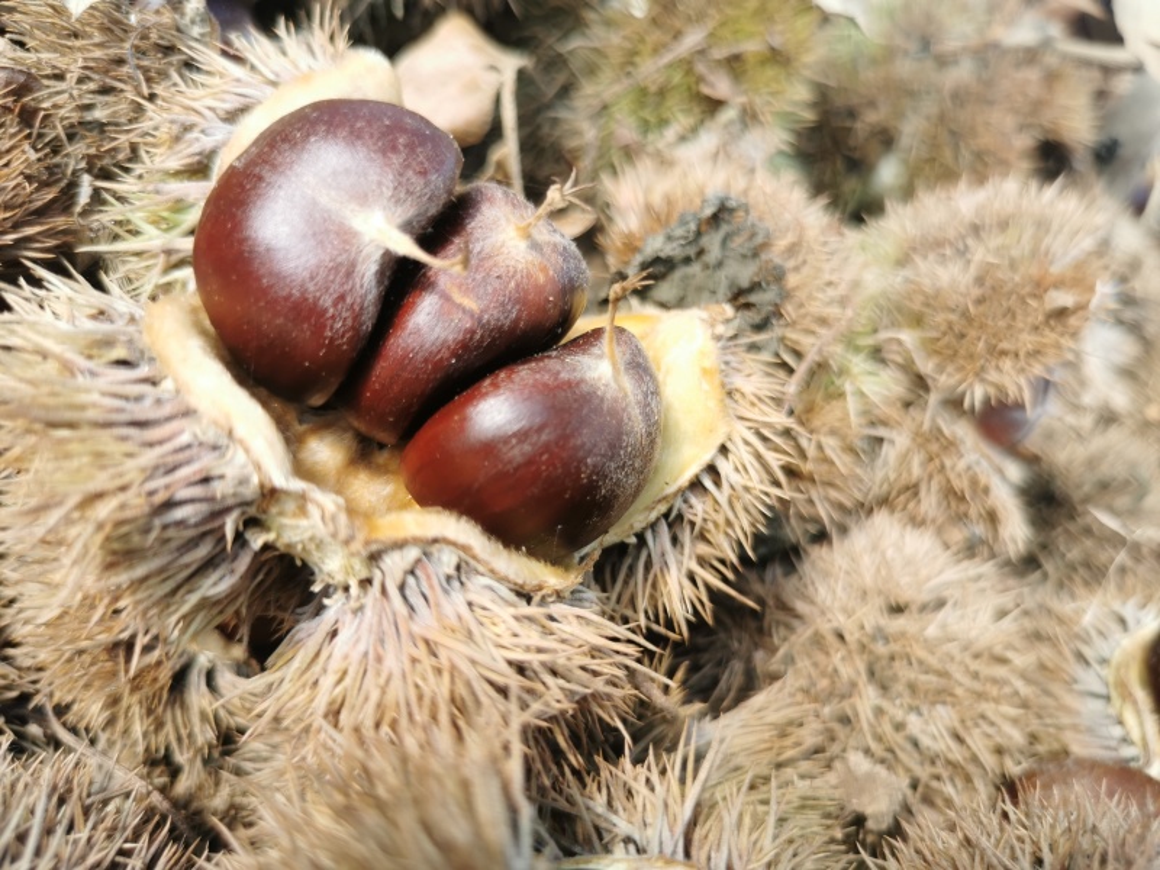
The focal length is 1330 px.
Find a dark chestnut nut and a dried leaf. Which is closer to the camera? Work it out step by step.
Dark chestnut nut: at (318, 237), depth: about 12.3 cm
Dried leaf: at (456, 77), depth: about 16.6 cm
Compare the depths: 12.3 < 16.6
Answer: dark chestnut nut
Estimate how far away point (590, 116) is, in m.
0.18
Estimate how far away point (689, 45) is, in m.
0.18
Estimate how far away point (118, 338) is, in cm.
12.6
